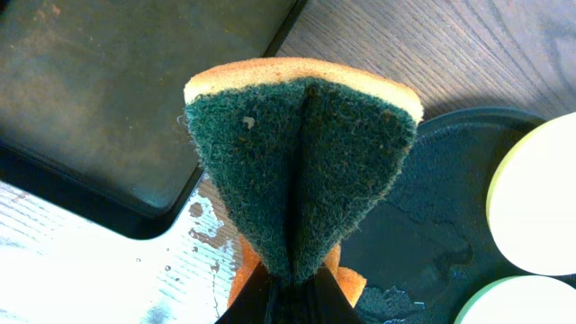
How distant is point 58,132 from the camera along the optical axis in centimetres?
22.7

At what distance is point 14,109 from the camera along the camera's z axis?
21.9 centimetres

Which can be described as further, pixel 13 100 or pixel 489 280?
pixel 489 280

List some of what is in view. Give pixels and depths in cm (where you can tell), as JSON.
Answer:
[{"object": "rectangular tray", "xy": [107, 99], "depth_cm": 23.1}, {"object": "sponge", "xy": [301, 171]}]

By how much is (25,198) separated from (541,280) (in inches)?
20.72

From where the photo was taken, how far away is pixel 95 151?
234 mm

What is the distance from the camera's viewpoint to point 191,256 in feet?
0.870

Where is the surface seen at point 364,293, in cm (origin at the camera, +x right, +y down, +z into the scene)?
(7.8, 13.8, 30.5)

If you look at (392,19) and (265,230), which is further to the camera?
(392,19)

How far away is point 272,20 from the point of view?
24.6 cm

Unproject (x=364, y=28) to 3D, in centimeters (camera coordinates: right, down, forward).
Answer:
(6.8, -12.3, 26.7)

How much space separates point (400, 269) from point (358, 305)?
58 mm

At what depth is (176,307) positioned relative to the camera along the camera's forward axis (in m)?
0.269

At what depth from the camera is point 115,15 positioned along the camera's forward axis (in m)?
0.223

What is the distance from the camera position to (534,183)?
31.2 centimetres

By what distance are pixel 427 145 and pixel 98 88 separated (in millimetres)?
298

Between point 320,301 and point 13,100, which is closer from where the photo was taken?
point 320,301

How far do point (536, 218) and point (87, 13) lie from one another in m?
0.476
